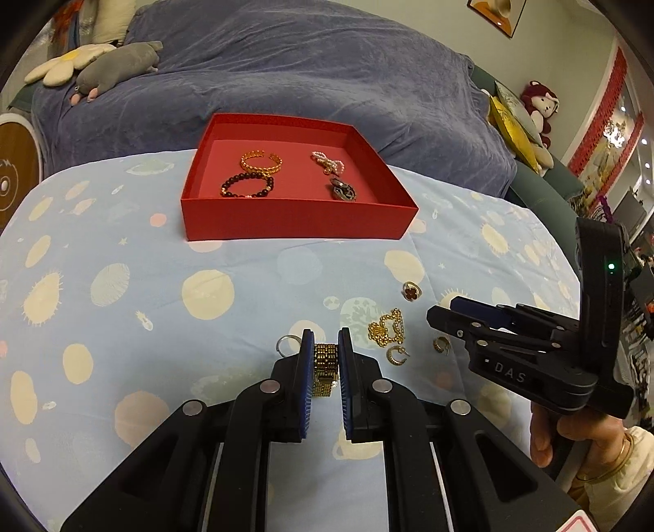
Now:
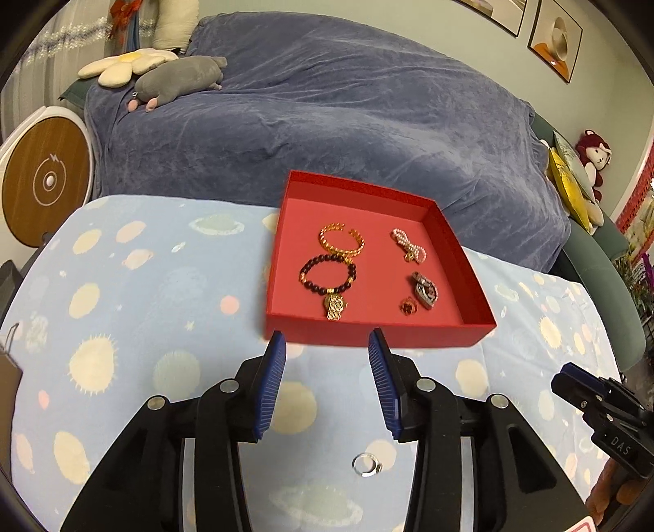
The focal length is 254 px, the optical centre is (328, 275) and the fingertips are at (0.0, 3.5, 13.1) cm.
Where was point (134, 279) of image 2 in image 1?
[80, 221]
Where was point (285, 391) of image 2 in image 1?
[203, 280]
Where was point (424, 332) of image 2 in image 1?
[337, 211]
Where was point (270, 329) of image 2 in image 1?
[190, 227]
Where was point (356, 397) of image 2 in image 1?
[276, 278]
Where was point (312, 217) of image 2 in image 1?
[235, 150]
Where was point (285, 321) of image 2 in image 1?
[200, 207]
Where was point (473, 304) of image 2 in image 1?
[394, 198]
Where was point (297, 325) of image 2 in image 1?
[212, 214]
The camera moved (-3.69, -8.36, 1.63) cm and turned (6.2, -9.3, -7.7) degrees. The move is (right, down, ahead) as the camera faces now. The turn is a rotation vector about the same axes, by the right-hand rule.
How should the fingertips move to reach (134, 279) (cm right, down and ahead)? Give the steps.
In image 1: (80, 221)
Lens distortion: too large to triangulate
Depth by eye ≈ 22.3 cm
Right of the camera ≈ -21.7 cm
Down from the camera ≈ 0.5 cm
From the fingertips = (right, down, depth) − fingertips = (-21.7, 0.5, 22.3) − (0.0, 3.5, 13.1) = (-21.7, -3.0, 9.2) cm
If I closed now, would that point be between the fingertips? no
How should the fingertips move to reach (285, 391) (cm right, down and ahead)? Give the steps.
In image 1: (203, 280)
Lens distortion: too large to triangulate
Depth by eye ≈ 19.5 cm
Right of the camera ≈ -3.6 cm
Down from the camera ≈ 9.7 cm
From the fingertips = (right, down, depth) − fingertips = (-3.6, 9.7, 19.5) − (0.0, 3.5, 13.1) = (-3.6, 6.2, 6.4) cm
If I closed now, would that point be between the fingertips? no
